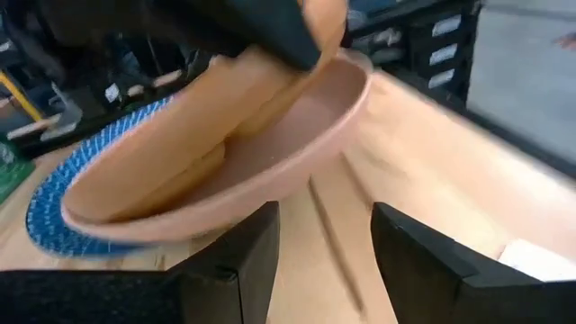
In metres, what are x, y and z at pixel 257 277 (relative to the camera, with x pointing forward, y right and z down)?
(0.073, -0.008, 0.028)

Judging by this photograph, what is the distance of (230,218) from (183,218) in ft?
0.064

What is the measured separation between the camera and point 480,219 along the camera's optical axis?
16.5 cm

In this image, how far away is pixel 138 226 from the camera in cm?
11.2

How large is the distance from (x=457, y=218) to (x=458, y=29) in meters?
0.415

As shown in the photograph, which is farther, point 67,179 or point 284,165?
point 67,179

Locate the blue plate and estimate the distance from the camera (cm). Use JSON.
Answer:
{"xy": [54, 202], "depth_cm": 19.9}

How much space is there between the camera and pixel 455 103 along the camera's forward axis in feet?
0.837

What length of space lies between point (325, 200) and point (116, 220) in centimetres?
13.0

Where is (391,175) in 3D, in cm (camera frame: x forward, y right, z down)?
(20.9, 7.3, 0.7)

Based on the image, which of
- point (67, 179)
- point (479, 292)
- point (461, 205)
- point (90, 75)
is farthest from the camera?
point (90, 75)

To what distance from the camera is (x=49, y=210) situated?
191mm

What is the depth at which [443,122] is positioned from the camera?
0.239 m

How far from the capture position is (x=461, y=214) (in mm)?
170

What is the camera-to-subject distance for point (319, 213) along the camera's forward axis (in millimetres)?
198

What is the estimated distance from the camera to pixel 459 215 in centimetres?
17.0

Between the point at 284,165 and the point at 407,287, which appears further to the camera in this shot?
the point at 284,165

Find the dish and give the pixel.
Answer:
(301, 121)

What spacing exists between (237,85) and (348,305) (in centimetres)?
11.9

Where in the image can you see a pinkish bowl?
(306, 143)
